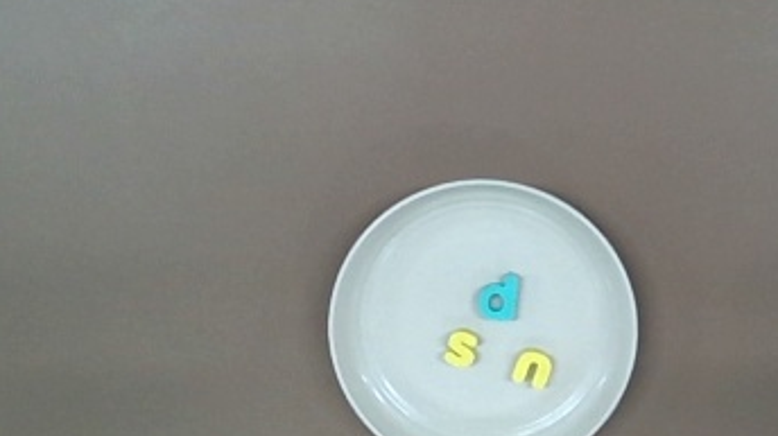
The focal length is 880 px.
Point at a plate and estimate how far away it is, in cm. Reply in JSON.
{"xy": [482, 310], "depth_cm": 57.6}
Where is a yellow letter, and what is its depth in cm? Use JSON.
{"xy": [532, 367], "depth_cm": 57.9}
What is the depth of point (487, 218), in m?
0.566
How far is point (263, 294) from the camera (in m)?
0.590
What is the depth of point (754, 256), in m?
0.571
